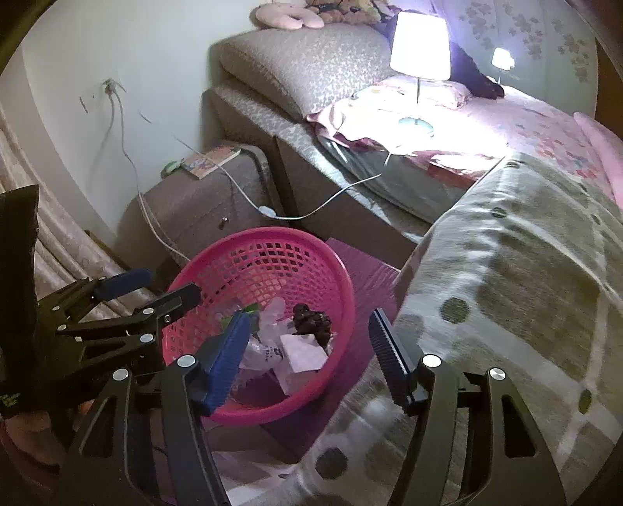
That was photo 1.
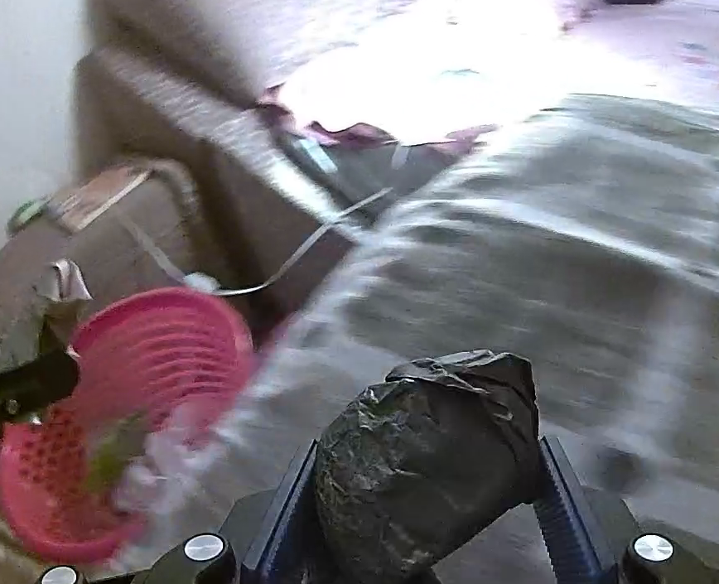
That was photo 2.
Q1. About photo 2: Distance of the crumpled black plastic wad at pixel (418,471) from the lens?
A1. 8.7cm

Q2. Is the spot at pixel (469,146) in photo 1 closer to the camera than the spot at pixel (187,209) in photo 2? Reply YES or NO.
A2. YES

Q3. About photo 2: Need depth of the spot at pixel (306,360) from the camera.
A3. 19.3cm

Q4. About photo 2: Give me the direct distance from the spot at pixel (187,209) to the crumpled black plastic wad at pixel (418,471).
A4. 89.2cm

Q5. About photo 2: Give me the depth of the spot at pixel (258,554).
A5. 7.2cm

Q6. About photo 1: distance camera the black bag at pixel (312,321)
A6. 28.5cm

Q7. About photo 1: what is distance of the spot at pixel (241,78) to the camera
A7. 71.9cm

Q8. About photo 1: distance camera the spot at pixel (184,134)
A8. 81.4cm

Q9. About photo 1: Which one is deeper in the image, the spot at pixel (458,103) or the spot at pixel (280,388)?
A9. the spot at pixel (458,103)

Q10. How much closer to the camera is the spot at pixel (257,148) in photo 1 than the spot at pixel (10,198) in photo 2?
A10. 17.9cm

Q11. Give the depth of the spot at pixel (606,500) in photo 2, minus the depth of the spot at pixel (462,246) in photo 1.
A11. -6.4cm

